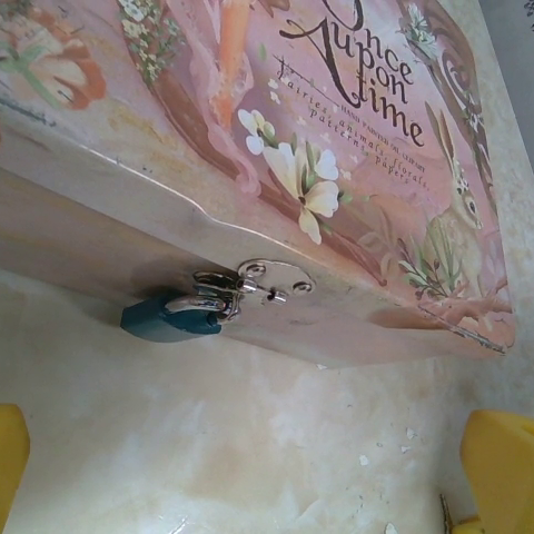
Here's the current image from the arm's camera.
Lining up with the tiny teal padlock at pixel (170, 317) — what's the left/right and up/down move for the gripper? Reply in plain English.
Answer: In its own frame, the gripper should go toward the tiny teal padlock at pixel (170, 317) by 2.2 centimetres to the left and 0.2 centimetres up.
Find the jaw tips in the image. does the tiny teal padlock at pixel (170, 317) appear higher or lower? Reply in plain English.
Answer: The tiny teal padlock at pixel (170, 317) is higher in the image.
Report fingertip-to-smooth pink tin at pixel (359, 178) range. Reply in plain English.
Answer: The gap from the gripper tips to the smooth pink tin at pixel (359, 178) is around 8.0 centimetres.
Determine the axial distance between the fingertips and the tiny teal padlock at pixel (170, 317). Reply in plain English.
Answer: Measured along the approach axis, the fingertips are short of the tiny teal padlock at pixel (170, 317) by 4.3 centimetres.
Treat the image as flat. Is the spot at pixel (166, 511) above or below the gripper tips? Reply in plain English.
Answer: The spot at pixel (166, 511) appears below the gripper tips in the image.
